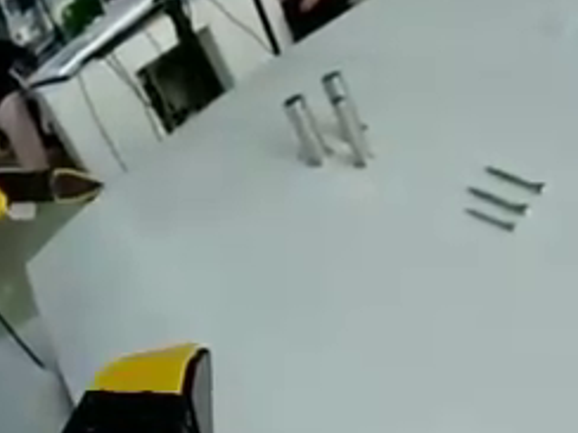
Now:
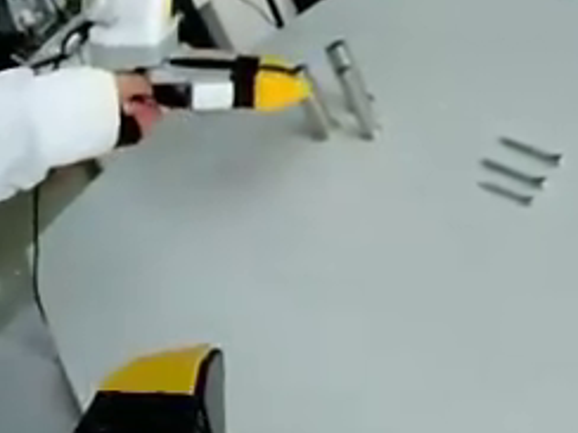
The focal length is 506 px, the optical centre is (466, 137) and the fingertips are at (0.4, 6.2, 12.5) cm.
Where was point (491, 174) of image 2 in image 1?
[477, 201]
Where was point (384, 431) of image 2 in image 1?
out of view
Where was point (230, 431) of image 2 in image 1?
[218, 430]
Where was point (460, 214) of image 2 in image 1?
[446, 240]
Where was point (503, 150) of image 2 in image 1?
[488, 178]
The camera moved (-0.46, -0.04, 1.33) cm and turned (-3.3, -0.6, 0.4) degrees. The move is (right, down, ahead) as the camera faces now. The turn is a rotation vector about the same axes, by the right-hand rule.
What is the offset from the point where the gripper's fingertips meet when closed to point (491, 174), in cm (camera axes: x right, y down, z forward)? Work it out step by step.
In image 1: (477, 201)
Lens distortion: small
Without the rotation = (477, 201) rotated by (3.3, 0.6, -0.4) degrees = (483, 171)
Disparity in x = 483 - 491 = -8 px, too small to triangulate
Depth ~ 32.7 cm
Right of the camera = (x - centre x) * depth / focal length = (491 - 466) * 32.7 / 506 = 1.6 cm
Down from the camera = (y - centre y) * depth / focal length = (174 - 137) * 32.7 / 506 = 2.4 cm
From the fingertips = (right, down, depth) - fingertips = (1.6, 2.4, 32.7) - (0.4, 6.2, 12.5) = (1.2, -3.8, 20.2) cm
Between the fingers? no
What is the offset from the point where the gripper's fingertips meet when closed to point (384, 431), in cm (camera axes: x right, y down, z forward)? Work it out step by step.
In image 1: out of view, so can't triangulate
Depth ~ 20.0 cm
Right of the camera ~ -3.7 cm
Down from the camera ~ 13.4 cm
From the fingertips = (right, down, depth) - fingertips = (-3.7, 13.4, 20.0) - (0.4, 6.2, 12.5) = (-4.1, 7.2, 7.5) cm
Between the fingers? no
